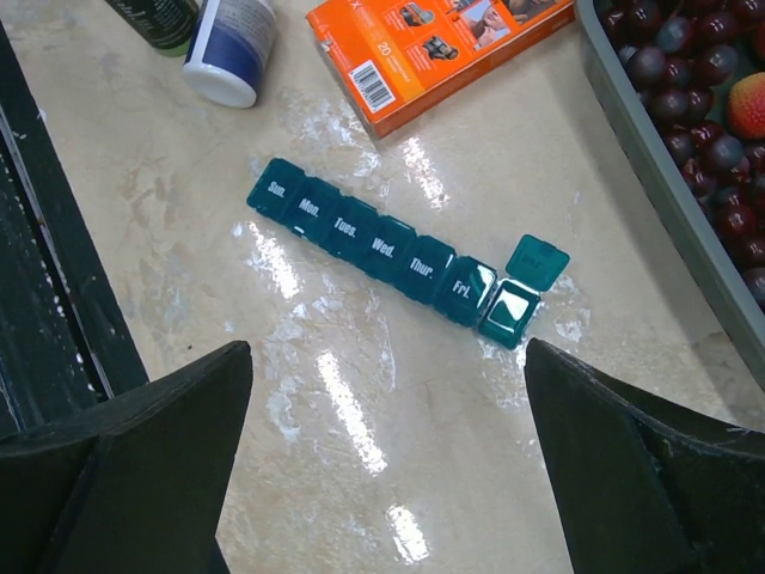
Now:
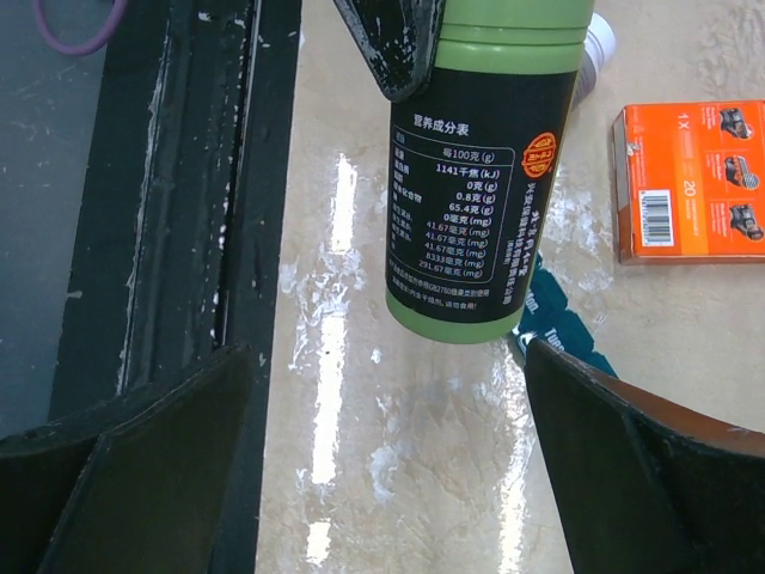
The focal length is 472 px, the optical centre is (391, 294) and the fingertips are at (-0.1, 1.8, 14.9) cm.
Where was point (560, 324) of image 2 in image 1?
[343, 211]
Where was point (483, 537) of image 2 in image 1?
[386, 418]
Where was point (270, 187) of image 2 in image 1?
[85, 245]
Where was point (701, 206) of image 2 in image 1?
[400, 57]
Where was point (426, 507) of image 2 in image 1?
[330, 422]
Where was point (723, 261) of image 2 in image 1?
[449, 90]
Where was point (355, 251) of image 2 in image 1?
[170, 254]
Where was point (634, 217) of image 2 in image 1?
[355, 95]
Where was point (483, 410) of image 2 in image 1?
[333, 318]
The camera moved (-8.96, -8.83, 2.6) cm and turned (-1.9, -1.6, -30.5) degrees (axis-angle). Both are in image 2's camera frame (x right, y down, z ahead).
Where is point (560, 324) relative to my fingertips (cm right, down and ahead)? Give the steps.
Same point in image 1: (343, 211)
Lens distortion: small
Corrected for the turn = (343, 211) rotated by (1.9, 1.6, 30.5) degrees = (408, 186)
Shift in x = 408 − 560 = -152 px
Pixels from centre = 408 − 391 = 17 px
Depth = (focal length × move right − pixels from centre × move ahead) / shift = (472 × (-8.96) − 17 × 2.6) / (-152) = (-4229.12 − 44.2) / (-152) = -4273.32 / (-152) = 28.1 cm
Right of the camera = (x − centre x) × depth / focal length = (560 − 391) × 28.1 / 472 = 10.1 cm
Down from the camera = (y − centre y) × depth / focal length = (324 − 294) × 28.1 / 472 = 1.8 cm
Offset = (right, down, depth) − fingertips = (10.1, 1.8, 28.1) − (-0.1, 1.8, 14.9) = (10.2, 0.0, 13.2) cm
Between the fingers? no
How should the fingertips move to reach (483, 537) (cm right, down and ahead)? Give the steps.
Same point in image 1: (386, 418)
Lens distortion: small
Corrected for the turn = (386, 418) rotated by (1.9, 1.6, 30.5) degrees = (341, 386)
Shift in y = 386 − 537 = -151 px
Pixels from centre = 386 − 294 = 92 px
Depth = (focal length × move down − pixels from centre × move ahead) / shift = (472 × (-8.83) − 92 × 2.6) / (-151) = (-4167.76 − 239.2) / (-151) = -4406.96 / (-151) = 29.2 cm
Right of the camera ≈ 5.7 cm
Down from the camera ≈ 15.2 cm
Offset = (right, down, depth) − fingertips = (5.7, 15.2, 29.2) − (-0.1, 1.8, 14.9) = (5.8, 13.4, 14.3) cm
Between the fingers? no
